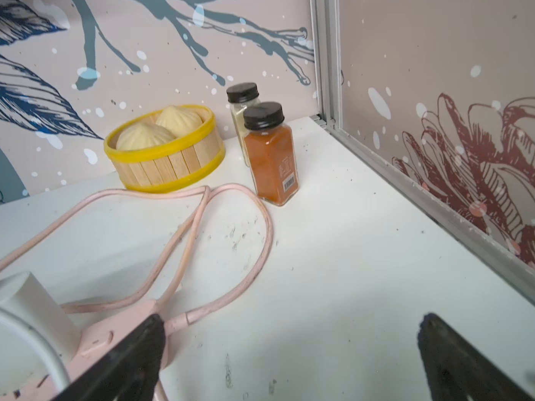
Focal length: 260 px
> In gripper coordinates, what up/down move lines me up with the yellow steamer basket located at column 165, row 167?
5.2 cm down
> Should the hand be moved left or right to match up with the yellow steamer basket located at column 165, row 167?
left
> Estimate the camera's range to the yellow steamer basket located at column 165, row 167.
approximately 34.6 cm
